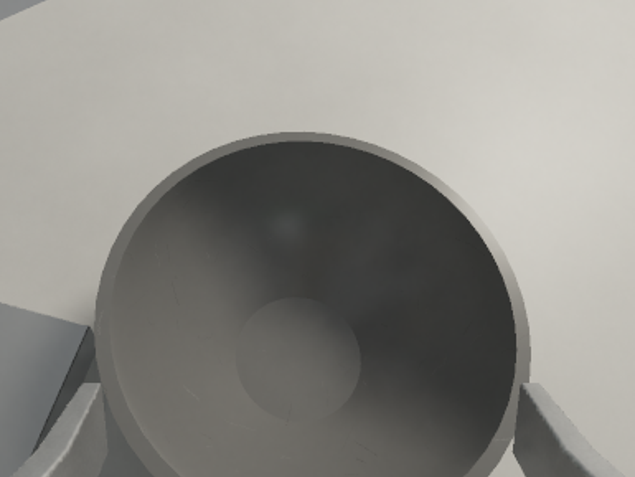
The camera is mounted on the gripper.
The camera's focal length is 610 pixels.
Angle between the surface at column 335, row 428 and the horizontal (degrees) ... 34°
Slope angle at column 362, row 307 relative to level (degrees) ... 34°
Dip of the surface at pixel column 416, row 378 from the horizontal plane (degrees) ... 40°
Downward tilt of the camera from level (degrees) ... 60°
